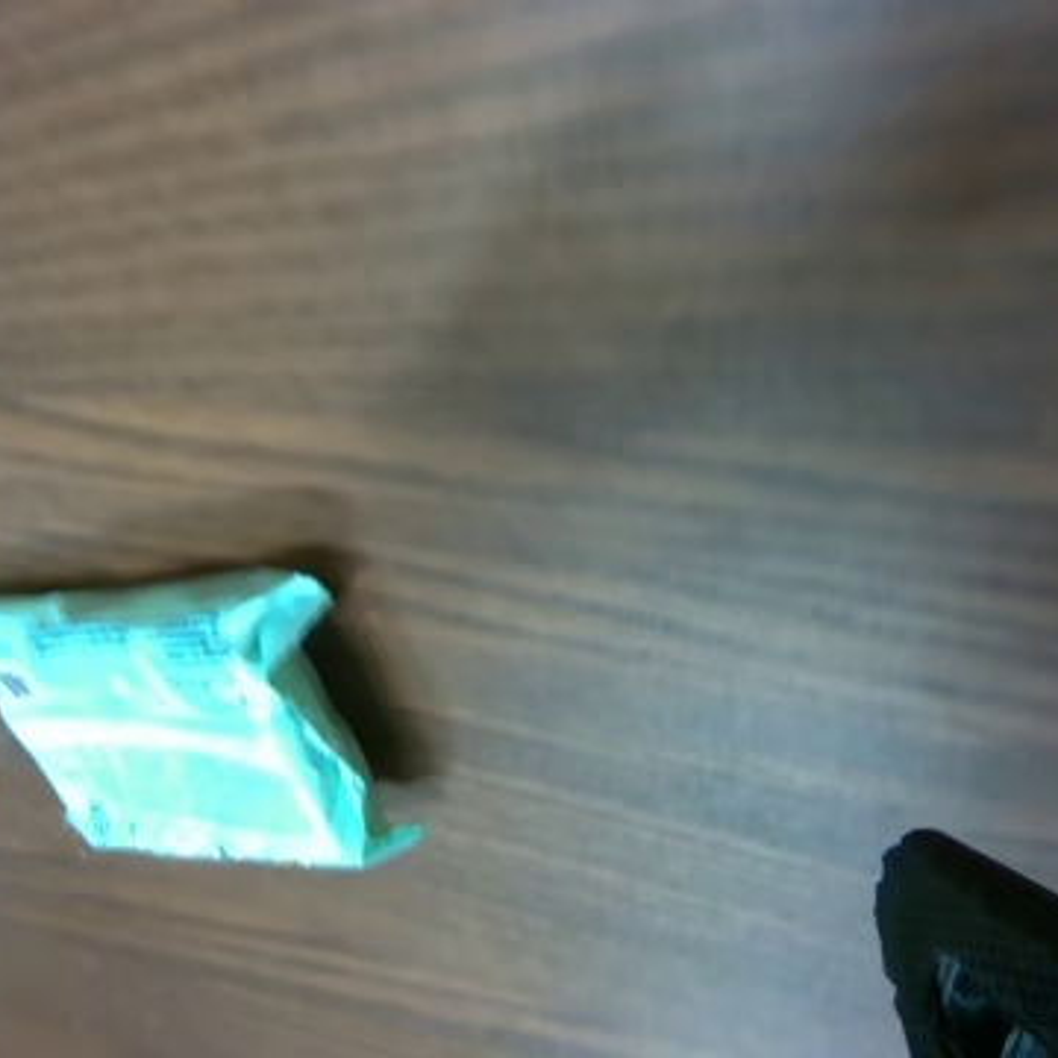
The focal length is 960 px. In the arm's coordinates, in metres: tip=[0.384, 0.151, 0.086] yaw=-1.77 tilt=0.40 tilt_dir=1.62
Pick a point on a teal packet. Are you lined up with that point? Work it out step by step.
Teal packet: at (157, 692)
Spot straight below the gripper: (623, 484)
Offset right in the image ≈ -0.091 m
Offset up in the image ≈ -0.059 m
Image right, in the arm's axes = (cos(yaw), sin(yaw)) = (cos(-1.77), sin(-1.77)) = (-0.198, -0.980)
Image up, in the arm's axes = (-sin(yaw), cos(yaw)) = (0.980, -0.198)
Move = offset right × image right + offset up × image up = -0.091 × (-0.198, -0.980) + (-0.059) × (0.980, -0.198) = (-0.040, 0.101) m
Goal = tip + move = (0.384, 0.151) + (-0.040, 0.101) = (0.344, 0.252) m
Distance to move = √((-0.040)² + 0.101²) = 0.109 m
Lined up (within 0.02 m)? 0.109 ≥ 0.02, so no
